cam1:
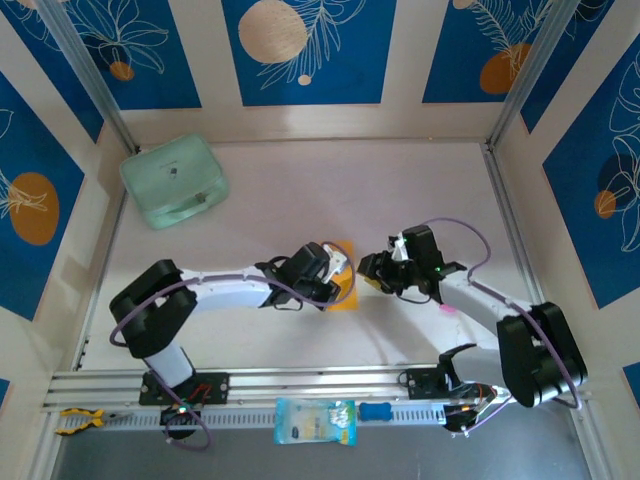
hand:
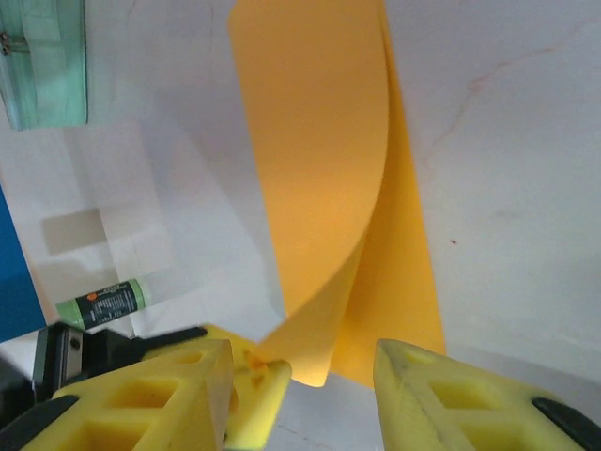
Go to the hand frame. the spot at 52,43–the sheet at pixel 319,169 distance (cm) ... 42.0
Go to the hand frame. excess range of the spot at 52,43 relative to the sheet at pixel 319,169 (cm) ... 24.5
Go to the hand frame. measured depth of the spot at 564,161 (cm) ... 9.5
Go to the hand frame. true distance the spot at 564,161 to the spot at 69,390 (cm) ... 12.4
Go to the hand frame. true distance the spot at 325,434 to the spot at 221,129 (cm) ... 20.4
